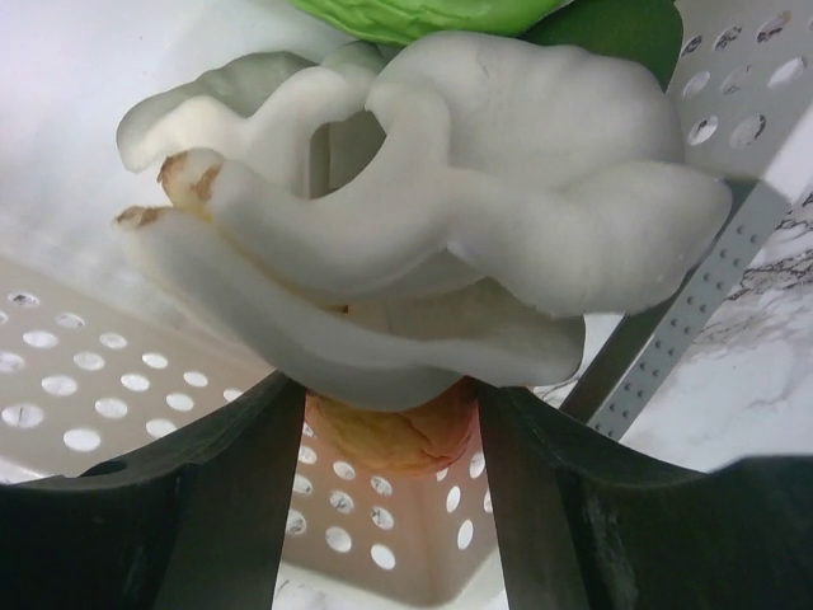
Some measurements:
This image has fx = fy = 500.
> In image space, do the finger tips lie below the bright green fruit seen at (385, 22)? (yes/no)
yes
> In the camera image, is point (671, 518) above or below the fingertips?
below
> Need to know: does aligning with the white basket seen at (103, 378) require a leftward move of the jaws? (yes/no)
yes
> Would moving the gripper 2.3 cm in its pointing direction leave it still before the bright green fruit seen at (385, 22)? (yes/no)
yes
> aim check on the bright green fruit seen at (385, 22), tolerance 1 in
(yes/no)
no
